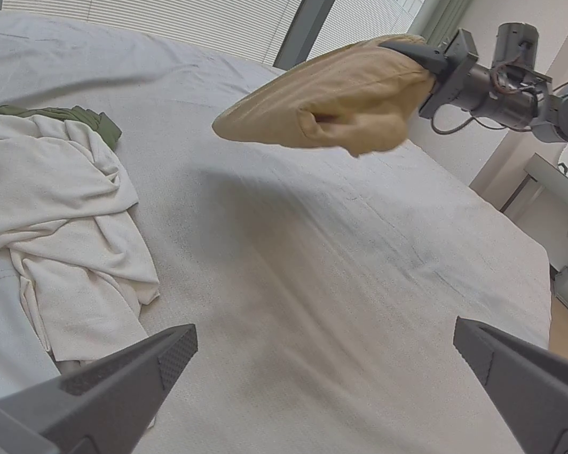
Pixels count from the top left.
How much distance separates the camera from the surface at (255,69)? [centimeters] Approximately 101.2 centimeters
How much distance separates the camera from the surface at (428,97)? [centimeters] Approximately 26.0 centimeters
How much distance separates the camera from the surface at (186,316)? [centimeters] Approximately 22.6 centimeters
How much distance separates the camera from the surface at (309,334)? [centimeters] Approximately 25.9 centimeters
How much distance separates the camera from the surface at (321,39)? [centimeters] Approximately 128.4 centimeters
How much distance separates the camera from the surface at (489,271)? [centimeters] Approximately 49.4 centimeters
